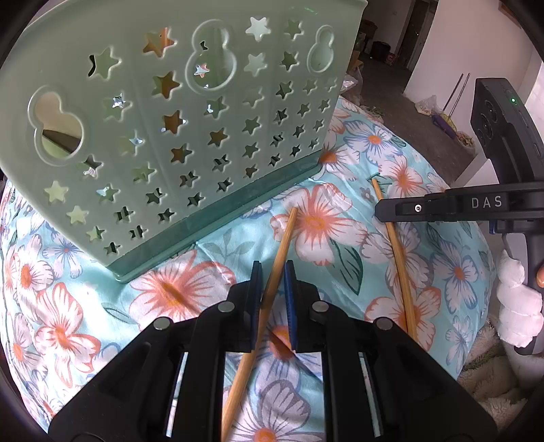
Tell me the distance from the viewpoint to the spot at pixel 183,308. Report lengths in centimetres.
10.1 centimetres
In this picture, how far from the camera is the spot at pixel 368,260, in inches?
5.3 inches
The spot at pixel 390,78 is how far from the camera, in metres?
2.224 metres
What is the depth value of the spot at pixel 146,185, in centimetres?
8.0 centimetres
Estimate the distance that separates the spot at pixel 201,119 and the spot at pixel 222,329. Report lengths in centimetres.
8.2 centimetres
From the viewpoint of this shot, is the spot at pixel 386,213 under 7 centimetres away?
no
